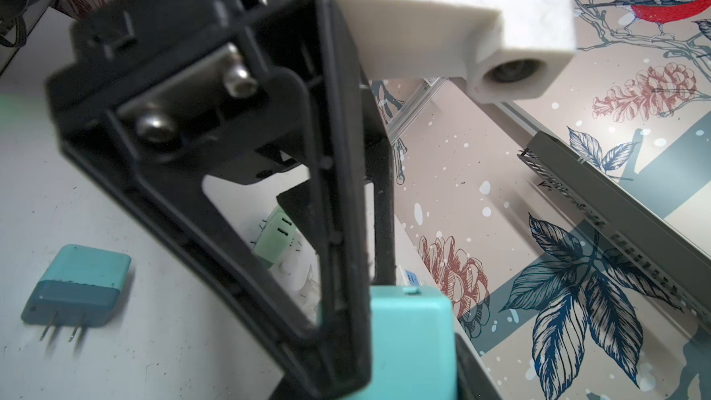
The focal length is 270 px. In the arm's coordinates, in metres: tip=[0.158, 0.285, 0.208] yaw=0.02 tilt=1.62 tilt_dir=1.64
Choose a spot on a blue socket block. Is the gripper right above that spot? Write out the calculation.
Blue socket block: pixel (76, 292)
Where the gripper would land: (382, 346)
Offset right in the image ~ -0.121 m
Offset up in the image ~ 0.078 m
Image right, in the arm's axes = (cos(yaw), sin(yaw)) = (cos(0.02), sin(0.02)) = (1.000, 0.020)
Image up, in the arm's axes = (-sin(yaw), cos(yaw)) = (-0.020, 1.000)
Move = offset right * image right + offset up * image up = -0.121 * (1.000, 0.020) + 0.078 * (-0.020, 1.000) = (-0.123, 0.076) m
Target = tip + move = (0.158, 0.285) + (-0.123, 0.076) = (0.035, 0.361) m
Length of the move = sqrt((-0.123)**2 + 0.076**2) = 0.145 m
Lined up (within 0.02 m)? 0.145 >= 0.02, so no
